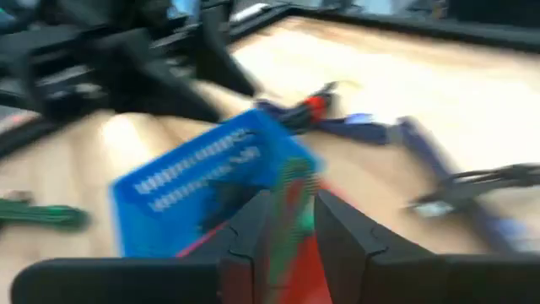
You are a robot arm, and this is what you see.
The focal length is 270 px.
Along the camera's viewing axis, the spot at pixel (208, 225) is 25 cm out.
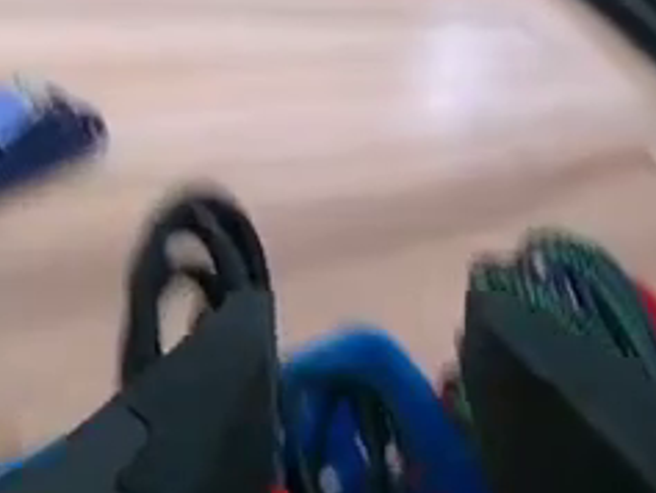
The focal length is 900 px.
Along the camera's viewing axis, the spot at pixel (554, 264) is 20 cm out.
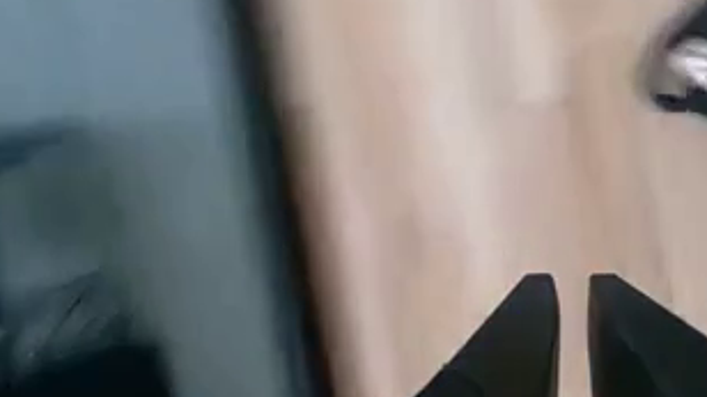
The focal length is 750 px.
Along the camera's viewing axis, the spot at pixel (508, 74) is 27 cm out.
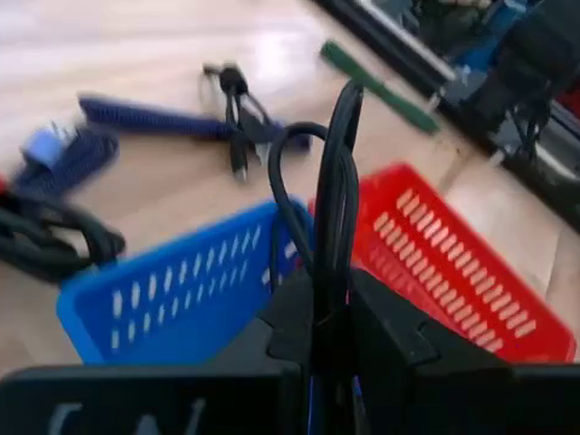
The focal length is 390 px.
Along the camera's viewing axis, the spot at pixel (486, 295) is 25 cm out.
